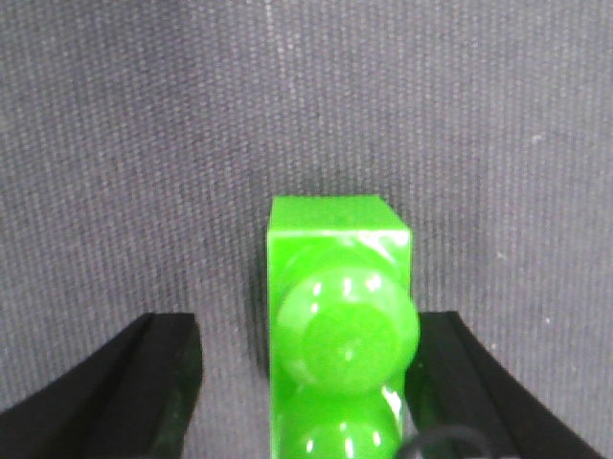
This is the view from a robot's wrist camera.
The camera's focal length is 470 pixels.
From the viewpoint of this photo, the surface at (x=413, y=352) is 9.1cm away.
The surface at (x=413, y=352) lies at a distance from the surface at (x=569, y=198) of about 7.5cm.
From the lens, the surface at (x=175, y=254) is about 13.4cm away.
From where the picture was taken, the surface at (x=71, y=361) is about 14.2cm away.
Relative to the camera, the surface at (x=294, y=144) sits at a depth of 12.8cm.
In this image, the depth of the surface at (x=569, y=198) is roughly 13.3cm.
